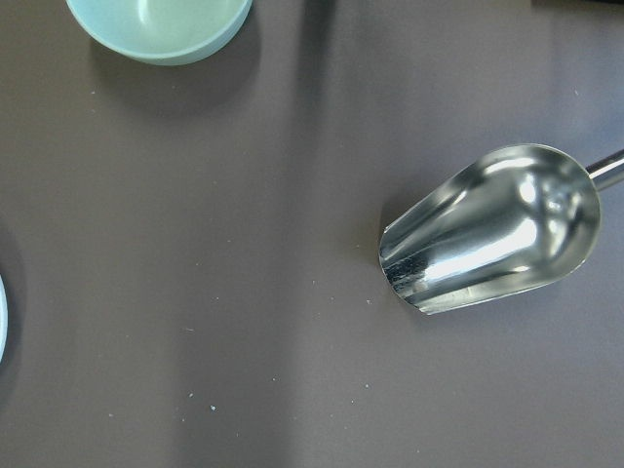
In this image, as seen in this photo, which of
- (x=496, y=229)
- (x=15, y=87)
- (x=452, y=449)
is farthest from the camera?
(x=15, y=87)

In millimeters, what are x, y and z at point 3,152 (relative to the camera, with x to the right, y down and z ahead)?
(-244, -63, 354)

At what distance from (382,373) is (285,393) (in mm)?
75

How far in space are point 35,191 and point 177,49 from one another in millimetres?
157

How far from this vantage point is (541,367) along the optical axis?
1.090ft

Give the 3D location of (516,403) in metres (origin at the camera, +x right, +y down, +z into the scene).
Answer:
(0.150, 0.126, 0.333)

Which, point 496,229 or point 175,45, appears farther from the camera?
point 175,45

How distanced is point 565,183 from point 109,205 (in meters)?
0.33

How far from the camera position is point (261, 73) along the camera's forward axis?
0.35 metres

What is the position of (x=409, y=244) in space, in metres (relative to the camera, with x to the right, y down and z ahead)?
(0.070, 0.008, 0.326)

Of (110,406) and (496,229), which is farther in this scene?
(110,406)

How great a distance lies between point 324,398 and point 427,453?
86 millimetres

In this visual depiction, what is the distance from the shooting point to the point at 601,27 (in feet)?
1.10

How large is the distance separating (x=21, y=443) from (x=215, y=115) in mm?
295

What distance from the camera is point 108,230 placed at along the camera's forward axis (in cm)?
34.9

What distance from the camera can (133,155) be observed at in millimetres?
350

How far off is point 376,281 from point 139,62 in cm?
25.0

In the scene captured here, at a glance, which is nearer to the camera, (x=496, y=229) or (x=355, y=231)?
(x=496, y=229)

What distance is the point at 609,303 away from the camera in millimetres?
331

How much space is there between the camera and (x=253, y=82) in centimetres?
34.8

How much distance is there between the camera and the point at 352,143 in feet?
1.12

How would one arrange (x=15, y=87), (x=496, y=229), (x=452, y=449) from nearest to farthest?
(x=496, y=229) < (x=452, y=449) < (x=15, y=87)

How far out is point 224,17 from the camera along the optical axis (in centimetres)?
34.1
